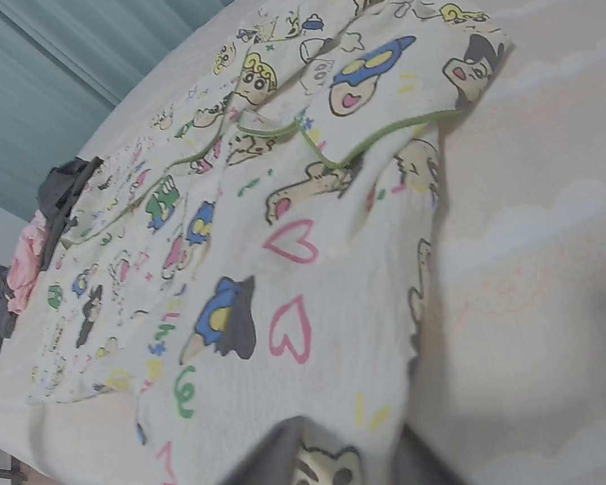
### Work out how far the spot at pixel 580,313 is from the camera's viewpoint.
Roughly 6.3 cm.

### Does the spot at pixel 172,92 lie beyond 30 cm of the camera? Return a boolean.
True

### Work out how far the spot at pixel 477,417 is from the spot at pixel 591,231.
Roughly 7.1 cm.

### The spot at pixel 591,231: more than 3.1 cm from the lens or not? Return a boolean.
True

### Ranking the spot at pixel 513,400 and the spot at pixel 179,235 by distance from the camera, which comes out farther?
The spot at pixel 179,235.

### camera to the spot at pixel 477,417 distance pls
Roughly 6.9 cm.

